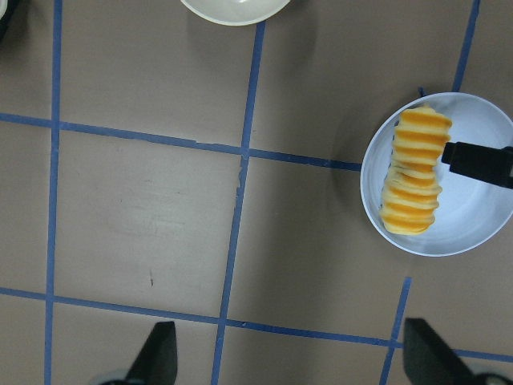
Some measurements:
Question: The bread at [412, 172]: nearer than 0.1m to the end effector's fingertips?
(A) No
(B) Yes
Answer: (A)

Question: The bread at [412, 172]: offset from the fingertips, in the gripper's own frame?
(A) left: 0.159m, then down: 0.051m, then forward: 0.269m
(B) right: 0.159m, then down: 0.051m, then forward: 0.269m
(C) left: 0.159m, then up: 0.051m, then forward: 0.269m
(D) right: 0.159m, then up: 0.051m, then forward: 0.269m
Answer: (D)

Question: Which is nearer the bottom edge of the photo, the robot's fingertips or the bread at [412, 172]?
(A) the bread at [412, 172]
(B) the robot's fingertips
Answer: (B)

